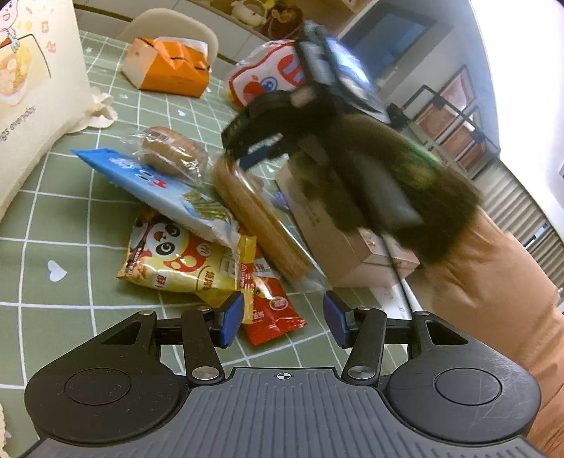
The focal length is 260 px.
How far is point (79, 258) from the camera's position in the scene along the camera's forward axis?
13.9 centimetres

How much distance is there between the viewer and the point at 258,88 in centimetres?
50.9

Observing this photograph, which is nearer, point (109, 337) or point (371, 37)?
point (109, 337)

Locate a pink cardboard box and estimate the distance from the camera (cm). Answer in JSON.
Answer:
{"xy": [338, 243], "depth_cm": 30.4}

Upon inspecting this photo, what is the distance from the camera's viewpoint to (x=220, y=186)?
0.248 metres

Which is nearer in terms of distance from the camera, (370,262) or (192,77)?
(370,262)

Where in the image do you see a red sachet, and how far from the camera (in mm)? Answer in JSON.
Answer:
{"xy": [271, 310], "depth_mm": 205}

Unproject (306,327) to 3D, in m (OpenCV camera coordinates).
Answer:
(0.023, 0.090, 0.239)

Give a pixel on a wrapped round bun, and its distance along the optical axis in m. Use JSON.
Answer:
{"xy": [173, 152], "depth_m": 0.217}

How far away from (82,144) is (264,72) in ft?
1.383

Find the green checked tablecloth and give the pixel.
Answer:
(53, 218)

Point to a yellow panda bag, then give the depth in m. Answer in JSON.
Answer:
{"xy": [183, 261], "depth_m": 0.172}

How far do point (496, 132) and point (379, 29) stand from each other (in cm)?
221.6

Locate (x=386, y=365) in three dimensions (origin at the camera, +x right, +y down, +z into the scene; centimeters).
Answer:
(12.7, 16.3, 27.2)

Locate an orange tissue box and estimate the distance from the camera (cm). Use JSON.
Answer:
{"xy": [169, 67], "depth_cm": 33.7}

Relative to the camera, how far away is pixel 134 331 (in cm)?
7.8

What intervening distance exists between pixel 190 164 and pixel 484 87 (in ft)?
11.670

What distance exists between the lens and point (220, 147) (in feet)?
1.230

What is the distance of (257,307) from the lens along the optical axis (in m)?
0.199

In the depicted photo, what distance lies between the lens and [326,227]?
1.049 feet

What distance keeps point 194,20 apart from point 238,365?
43.87 inches

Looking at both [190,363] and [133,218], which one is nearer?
[190,363]

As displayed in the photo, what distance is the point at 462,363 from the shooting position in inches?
2.15
